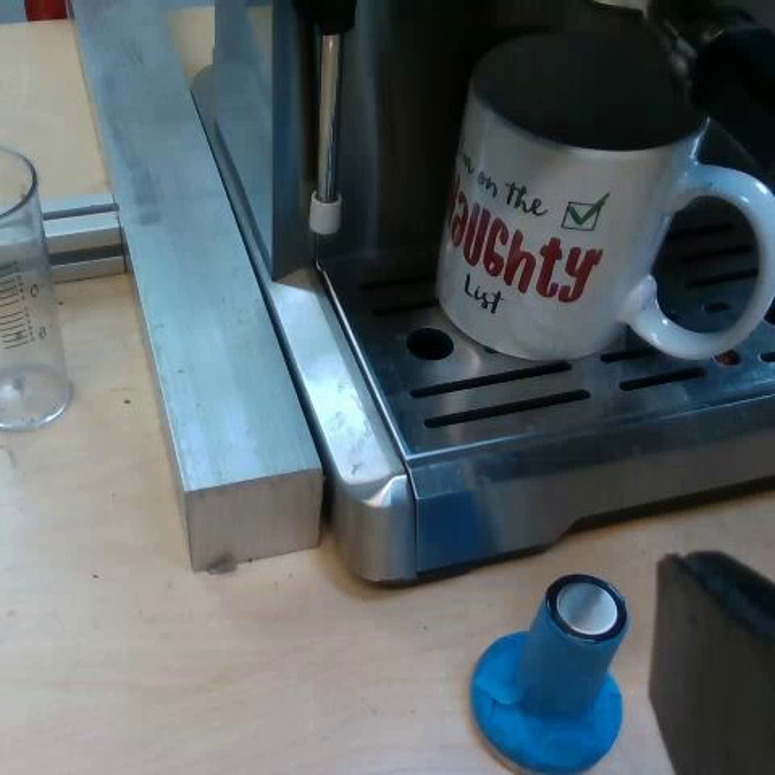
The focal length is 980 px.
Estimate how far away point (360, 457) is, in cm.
35.0
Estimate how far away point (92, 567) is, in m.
0.38
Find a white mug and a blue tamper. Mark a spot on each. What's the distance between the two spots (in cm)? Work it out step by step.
White mug: at (577, 157), depth ≈ 31.1 cm
Blue tamper: at (544, 690), depth ≈ 31.3 cm
Difference in the image plane ≈ 16.9 cm
Depth difference = 31.3 − 31.1 = 0.2 cm
Distance = √(difference in the image plane² + depth difference²) = √(16.9² + 0.2²) = 16.9 cm
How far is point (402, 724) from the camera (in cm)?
34.1
